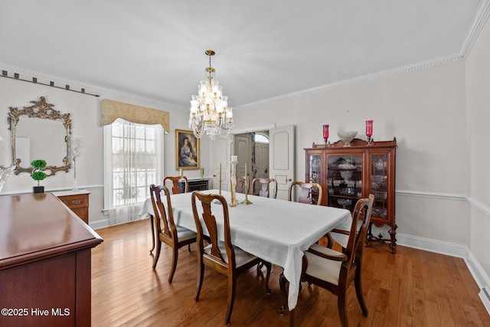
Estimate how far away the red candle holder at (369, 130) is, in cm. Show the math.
Edge pixels: (369, 120), (369, 144)
Real size ~ 36.2 cm
Apparent size = 144 - 120 = 24 px
Focal length ~ 210 px
Distance from the camera = focal length * real size / apparent size = 210 * 36.2 / 24 = 316.8 cm
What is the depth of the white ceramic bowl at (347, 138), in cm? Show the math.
Edge pixels: (337, 133), (357, 133)
Real size ~ 31.2 cm
Apparent size = 357 - 337 = 20 px
Distance from the camera = focal length * real size / apparent size = 210 * 31.2 / 20 = 327.6 cm
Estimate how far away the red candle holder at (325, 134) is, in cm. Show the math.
Edge pixels: (326, 124), (326, 145)
Real size ~ 34.1 cm
Apparent size = 145 - 124 = 21 px
Distance from the camera = focal length * real size / apparent size = 210 * 34.1 / 21 = 341.0 cm
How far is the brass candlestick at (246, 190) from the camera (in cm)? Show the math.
Edge pixels: (247, 176), (245, 204)
Real size ~ 34.5 cm
Apparent size = sqrt((247 - 245)**2 + (204 - 176)**2) = 28 px
Distance from the camera = focal length * real size / apparent size = 210 * 34.5 / 28 = 258.8 cm
